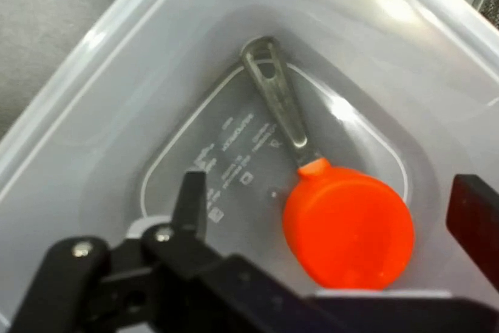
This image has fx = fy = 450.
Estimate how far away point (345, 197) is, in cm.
18.6
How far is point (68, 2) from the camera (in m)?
0.219
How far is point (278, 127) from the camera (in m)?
0.219
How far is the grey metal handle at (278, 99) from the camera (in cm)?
21.7
